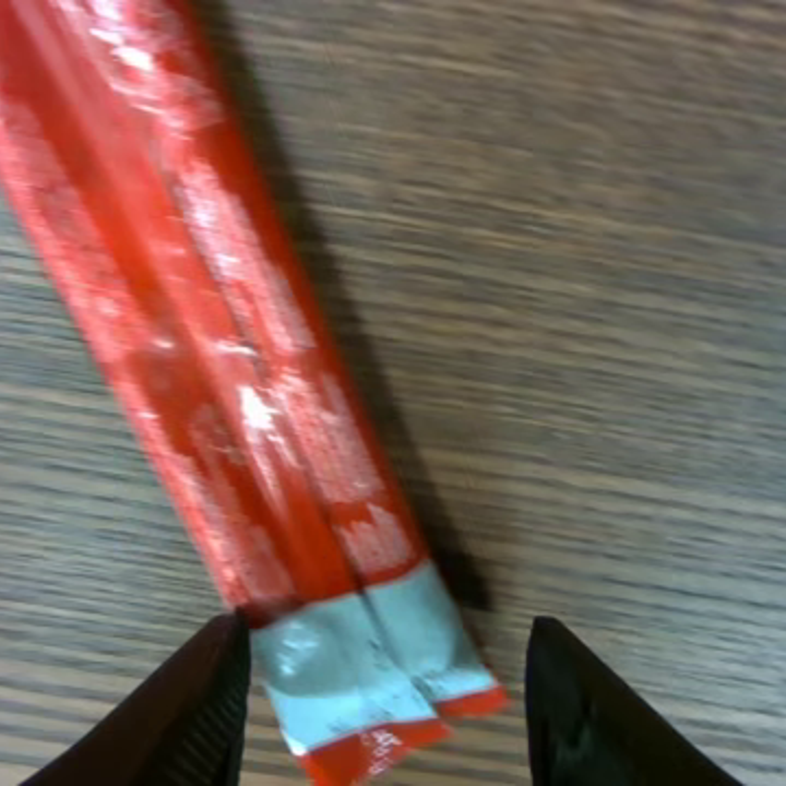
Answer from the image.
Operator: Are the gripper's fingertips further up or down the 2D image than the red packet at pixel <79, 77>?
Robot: down
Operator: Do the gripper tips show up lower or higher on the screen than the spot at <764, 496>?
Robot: lower
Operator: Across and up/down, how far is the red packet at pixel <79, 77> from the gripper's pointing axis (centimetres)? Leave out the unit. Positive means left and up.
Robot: [3.4, 7.0]
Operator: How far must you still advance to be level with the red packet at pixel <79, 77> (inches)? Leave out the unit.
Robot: 0.5
